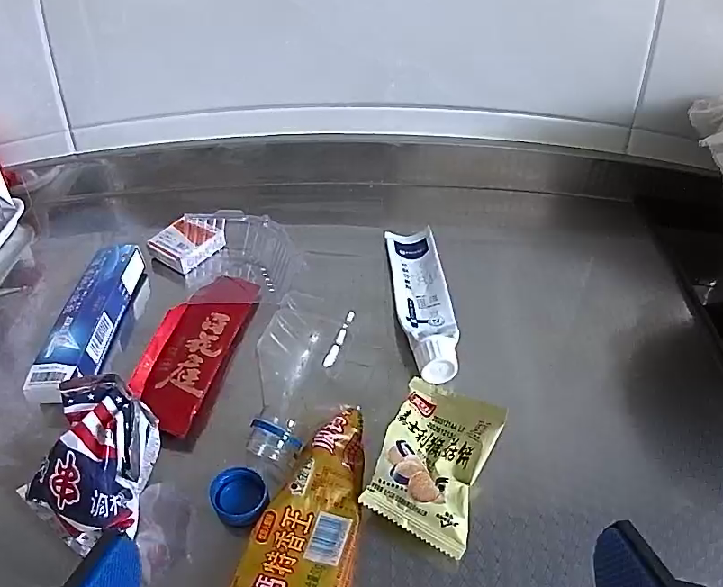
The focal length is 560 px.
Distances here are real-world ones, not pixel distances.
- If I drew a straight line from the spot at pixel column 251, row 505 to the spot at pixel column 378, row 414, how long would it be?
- 96 mm
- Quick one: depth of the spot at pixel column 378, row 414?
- 331 mm
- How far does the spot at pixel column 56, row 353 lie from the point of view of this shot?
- 336 mm
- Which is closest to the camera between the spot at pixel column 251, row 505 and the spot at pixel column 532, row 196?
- the spot at pixel column 251, row 505
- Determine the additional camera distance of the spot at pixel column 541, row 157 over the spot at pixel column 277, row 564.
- 276 mm
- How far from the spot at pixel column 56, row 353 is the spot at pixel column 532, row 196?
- 446 mm
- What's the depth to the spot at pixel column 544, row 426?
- 323 mm
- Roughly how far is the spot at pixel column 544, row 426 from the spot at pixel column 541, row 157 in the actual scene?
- 297 mm
